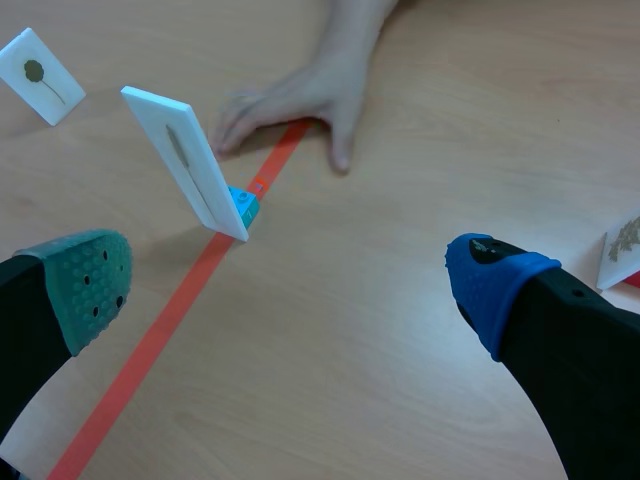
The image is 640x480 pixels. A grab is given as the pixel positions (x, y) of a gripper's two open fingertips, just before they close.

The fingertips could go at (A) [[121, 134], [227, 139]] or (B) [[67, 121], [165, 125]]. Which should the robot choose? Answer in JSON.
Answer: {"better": "A", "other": "finger_hits_object"}

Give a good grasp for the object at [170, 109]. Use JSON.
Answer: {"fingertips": [[119, 136], [230, 132]]}

